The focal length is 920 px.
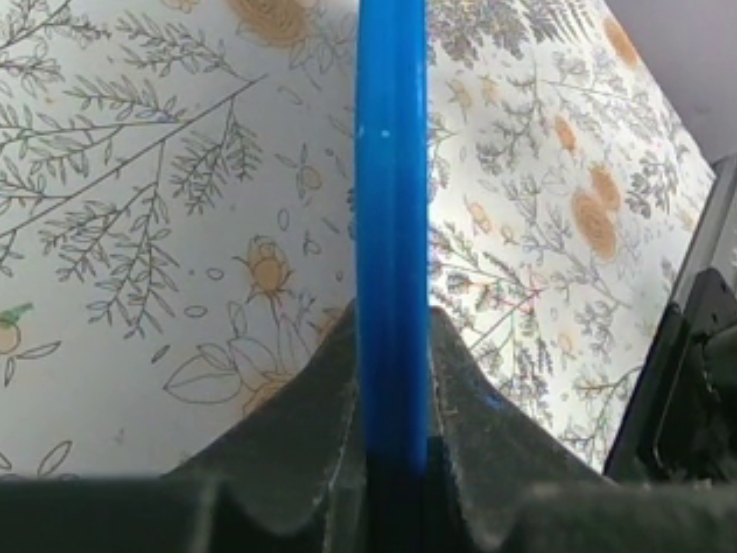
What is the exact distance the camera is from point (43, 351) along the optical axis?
0.726 feet

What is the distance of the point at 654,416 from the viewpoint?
1.395 feet

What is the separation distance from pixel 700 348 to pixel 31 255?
0.36m

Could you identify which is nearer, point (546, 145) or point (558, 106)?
point (546, 145)

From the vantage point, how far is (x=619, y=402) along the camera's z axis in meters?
0.42

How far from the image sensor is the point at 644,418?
1.376ft

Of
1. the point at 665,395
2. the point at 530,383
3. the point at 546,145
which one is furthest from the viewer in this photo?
the point at 546,145

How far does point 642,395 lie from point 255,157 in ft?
0.76

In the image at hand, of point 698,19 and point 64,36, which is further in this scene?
point 698,19

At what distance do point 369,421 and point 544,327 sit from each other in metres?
0.31

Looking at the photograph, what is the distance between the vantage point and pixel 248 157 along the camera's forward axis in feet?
0.99

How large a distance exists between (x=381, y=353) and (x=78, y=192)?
0.593ft

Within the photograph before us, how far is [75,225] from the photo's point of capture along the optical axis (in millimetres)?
241

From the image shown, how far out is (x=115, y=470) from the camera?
22.3cm

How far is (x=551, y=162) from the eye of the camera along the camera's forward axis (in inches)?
18.40

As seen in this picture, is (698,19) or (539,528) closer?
(539,528)

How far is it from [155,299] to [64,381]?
3.7cm

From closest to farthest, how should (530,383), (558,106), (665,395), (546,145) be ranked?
(530,383) → (665,395) → (546,145) → (558,106)

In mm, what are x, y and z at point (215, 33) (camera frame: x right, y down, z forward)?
(-53, -84, 314)

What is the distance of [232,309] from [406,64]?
0.647 feet

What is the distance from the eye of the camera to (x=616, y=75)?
1.956ft

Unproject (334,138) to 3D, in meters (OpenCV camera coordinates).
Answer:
(-0.012, -0.051, 0.340)

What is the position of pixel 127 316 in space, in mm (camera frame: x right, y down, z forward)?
(-63, 10, 242)
